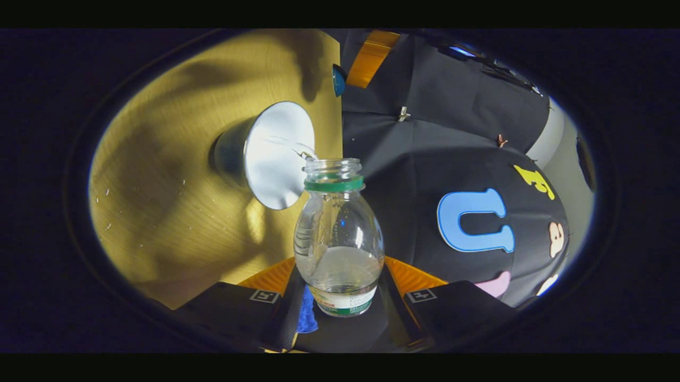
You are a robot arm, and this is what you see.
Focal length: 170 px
Determine whether the bottle is narrower than 10 centimetres. (yes/no) yes
